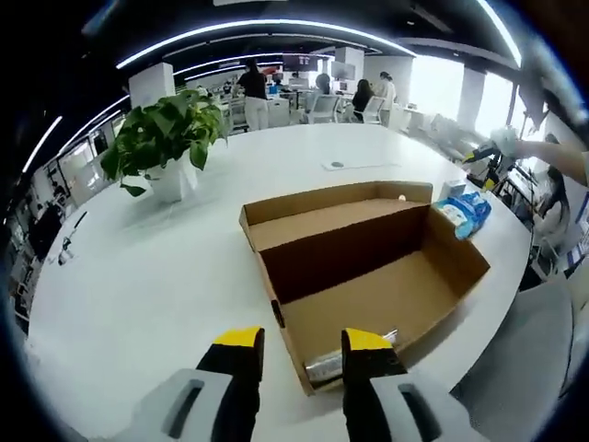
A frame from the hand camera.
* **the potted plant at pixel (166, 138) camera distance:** 29 centimetres
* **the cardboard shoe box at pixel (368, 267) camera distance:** 30 centimetres
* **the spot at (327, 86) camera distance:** 184 centimetres
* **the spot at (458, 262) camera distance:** 24 centimetres
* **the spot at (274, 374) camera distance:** 19 centimetres
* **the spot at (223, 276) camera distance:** 29 centimetres
